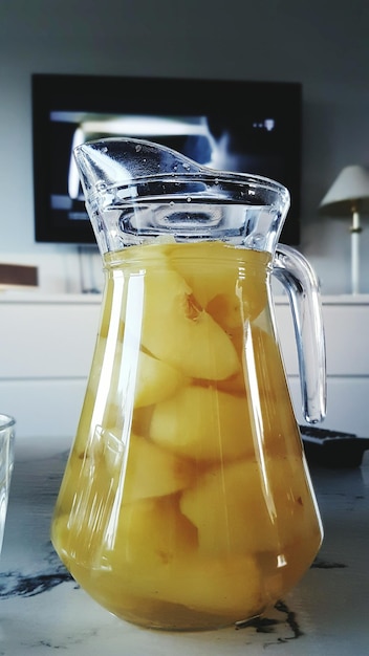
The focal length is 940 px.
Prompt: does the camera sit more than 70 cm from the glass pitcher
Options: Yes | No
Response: No

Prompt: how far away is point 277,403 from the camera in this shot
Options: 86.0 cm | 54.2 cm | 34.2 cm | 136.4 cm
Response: 54.2 cm

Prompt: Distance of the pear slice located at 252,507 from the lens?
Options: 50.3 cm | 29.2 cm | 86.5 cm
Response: 50.3 cm

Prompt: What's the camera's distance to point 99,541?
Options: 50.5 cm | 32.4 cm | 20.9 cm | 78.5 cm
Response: 50.5 cm

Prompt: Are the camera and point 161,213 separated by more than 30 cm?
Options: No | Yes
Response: Yes

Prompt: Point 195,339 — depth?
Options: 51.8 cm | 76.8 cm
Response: 51.8 cm

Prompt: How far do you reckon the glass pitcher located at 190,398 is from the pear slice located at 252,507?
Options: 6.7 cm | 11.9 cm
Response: 6.7 cm

